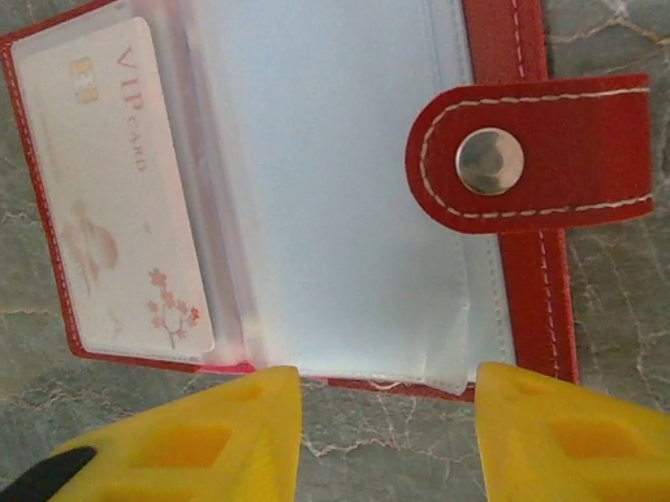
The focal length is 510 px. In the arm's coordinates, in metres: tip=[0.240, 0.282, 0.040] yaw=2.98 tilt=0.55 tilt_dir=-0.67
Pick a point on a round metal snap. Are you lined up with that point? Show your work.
Round metal snap: pixel (489, 161)
Spot straight below the gripper: (420, 349)
Error right in the picture ≈ 0.019 m
Error up in the picture ≈ 0.043 m
Picture right, in the arm's axes = (cos(yaw), sin(yaw)) = (cos(2.98), sin(2.98)) = (-0.987, 0.161)
Picture up, in the arm's axes = (-sin(yaw), cos(yaw)) = (-0.161, -0.987)
Move = error right · picture right + error up · picture up = 0.019 · (-0.987, 0.161) + 0.043 · (-0.161, -0.987) = (-0.026, -0.039) m
Target = tip + move = (0.240, 0.282) + (-0.026, -0.039) = (0.214, 0.243) m
Length of the move = √((-0.026)² + (-0.039)²) = 0.047 m
Lined up (within 0.02 m)? 0.047 ≥ 0.02, so no
